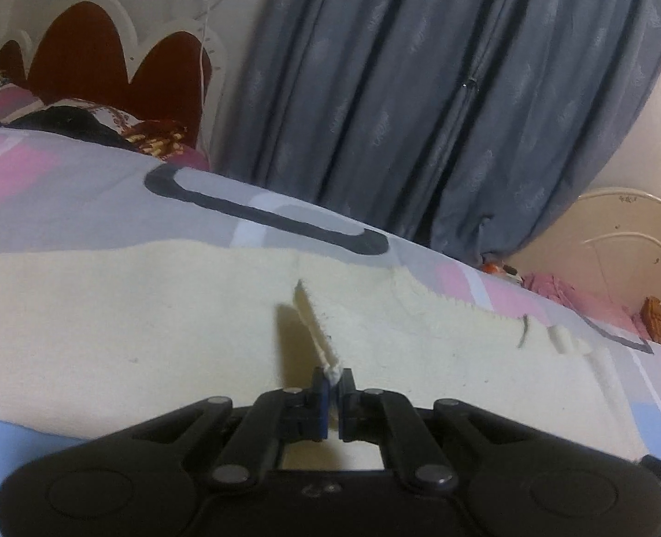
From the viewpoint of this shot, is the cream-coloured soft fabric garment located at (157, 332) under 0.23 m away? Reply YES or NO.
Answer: YES
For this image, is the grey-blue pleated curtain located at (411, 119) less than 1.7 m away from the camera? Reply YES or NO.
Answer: YES
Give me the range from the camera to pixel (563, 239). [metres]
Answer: roughly 1.211 m
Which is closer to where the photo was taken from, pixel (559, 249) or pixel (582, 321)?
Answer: pixel (582, 321)
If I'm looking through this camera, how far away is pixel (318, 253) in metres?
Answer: roughly 0.277 m
